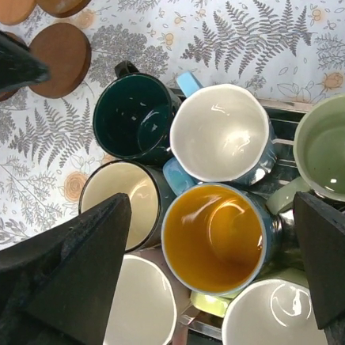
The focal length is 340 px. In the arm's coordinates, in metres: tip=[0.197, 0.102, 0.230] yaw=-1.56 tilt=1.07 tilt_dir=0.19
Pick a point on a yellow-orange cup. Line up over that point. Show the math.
Yellow-orange cup: at (223, 238)
Going straight down, the gripper lands at: (259, 207)
Error right in the picture ≈ -0.049 m
Error up in the picture ≈ -0.027 m
Picture right, in the arm's axes = (cos(yaw), sin(yaw)) = (cos(-1.56), sin(-1.56)) = (0.011, -1.000)
Picture up, in the arm's axes = (-sin(yaw), cos(yaw)) = (1.000, 0.011)
Move = error right * picture right + error up * picture up = -0.049 * (0.011, -1.000) + (-0.027) * (1.000, 0.011) = (-0.028, 0.049) m
Goal = tip + move = (0.197, 0.102) + (-0.028, 0.049) = (0.169, 0.151) m
Length of the move = sqrt((-0.028)^2 + 0.049^2) = 0.056 m
Lined up before the move (within 0.02 m)? 0.056 >= 0.02, so no
